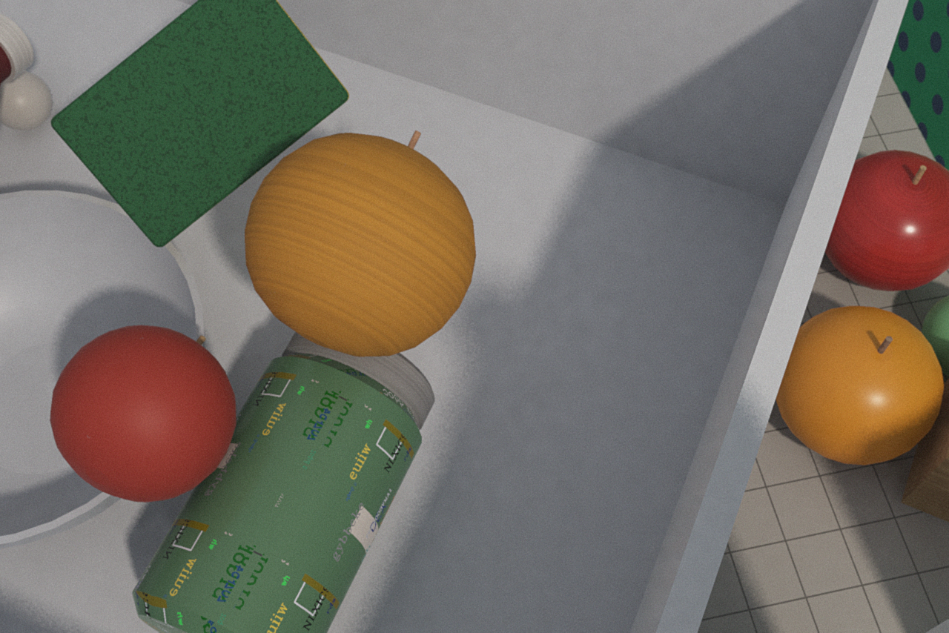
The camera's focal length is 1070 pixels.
[request] Going by depth from the camera, is the spot at pixel (744,430) the nearer one relative to the sponge at (199,111)?
Options: No | Yes
[reply] Yes
[request] From this vantage point, how far off is the spot at pixel (210,436)?
Options: 14 inches | 30 inches
[reply] 14 inches
[request] Q: distance between the sponge at (199,111) and the spot at pixel (744,430)?
Options: 10 inches | 33 inches | 60 inches | 18 inches
[reply] 10 inches
[request] With the spot at pixel (355,415) as zero, what's the depth of the spot at pixel (507,8)?
Options: 7 inches | 14 inches | 4 inches
[reply] 4 inches
